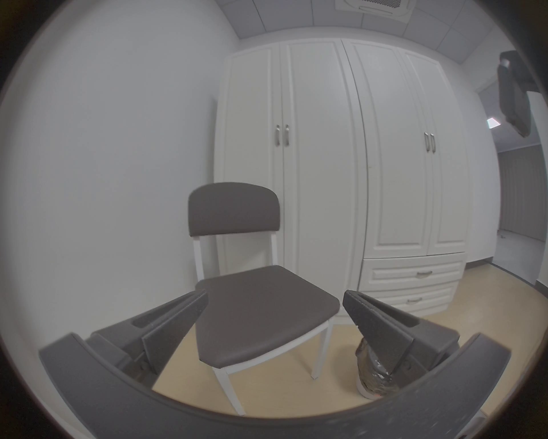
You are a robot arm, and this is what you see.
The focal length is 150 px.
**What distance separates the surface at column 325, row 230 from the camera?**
Estimated at 681 millimeters.

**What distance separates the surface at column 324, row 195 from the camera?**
Estimated at 662 millimeters.

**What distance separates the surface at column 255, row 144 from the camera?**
Estimated at 709 millimeters.

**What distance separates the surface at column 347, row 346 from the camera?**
Estimated at 564 millimeters.

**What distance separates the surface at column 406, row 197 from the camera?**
Estimated at 563 millimeters.

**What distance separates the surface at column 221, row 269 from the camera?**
Estimated at 847 millimeters.

